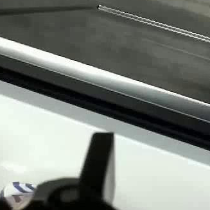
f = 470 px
The distance from the camera to the point at x=177, y=143 comes out to 44.7 cm.
In this image, the depth of the counter near x=198, y=202 is roughly 43.2 cm.
A string stretched from the counter near x=198, y=202 to the point at x=131, y=87 would measure 13.0 cm.
The point at x=11, y=200 sits 43.9 cm from the camera.
The vector from the point at x=78, y=162 to the point at x=5, y=143 has a length of 7.7 cm.
